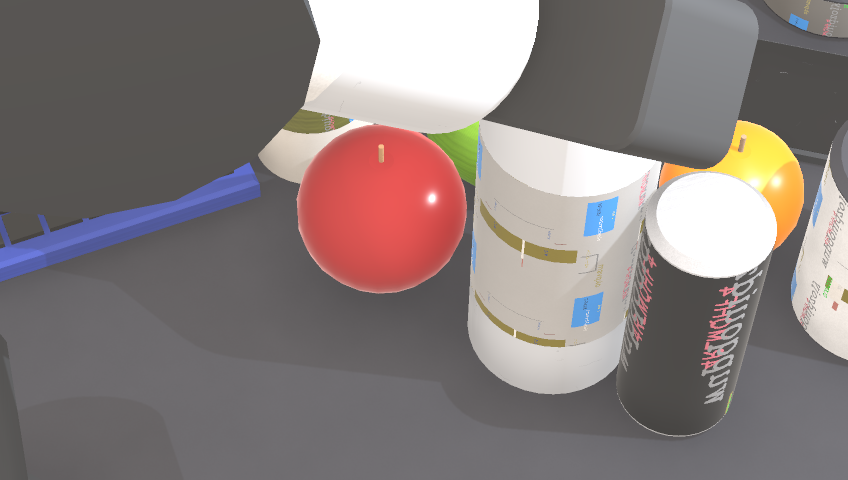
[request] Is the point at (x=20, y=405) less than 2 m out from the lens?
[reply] Yes
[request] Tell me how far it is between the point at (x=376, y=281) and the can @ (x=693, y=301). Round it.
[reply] 0.16 m
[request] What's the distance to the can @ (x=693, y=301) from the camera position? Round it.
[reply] 0.79 m
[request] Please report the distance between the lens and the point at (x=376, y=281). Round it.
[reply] 0.88 m
